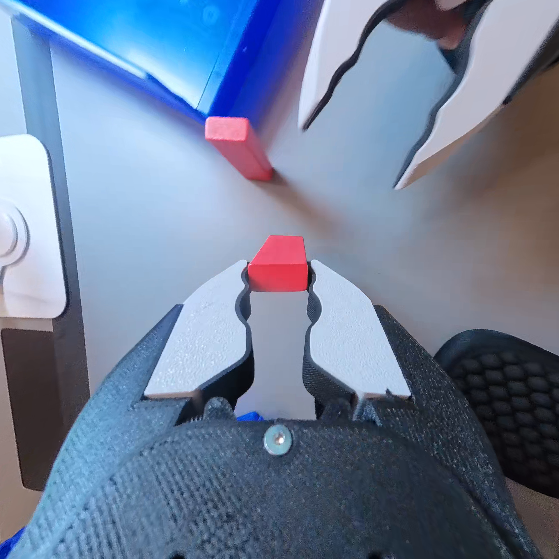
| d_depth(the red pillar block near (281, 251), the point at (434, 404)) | 7 centimetres |
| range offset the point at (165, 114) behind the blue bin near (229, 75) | 6 centimetres |
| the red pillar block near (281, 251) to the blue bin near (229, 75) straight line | 17 centimetres |
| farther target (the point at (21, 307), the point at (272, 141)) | the point at (21, 307) |
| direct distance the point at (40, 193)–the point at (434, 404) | 43 centimetres |
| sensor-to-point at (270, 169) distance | 24 centimetres |
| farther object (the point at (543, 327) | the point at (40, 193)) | the point at (40, 193) |
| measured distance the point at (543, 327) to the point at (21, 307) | 60 centimetres |
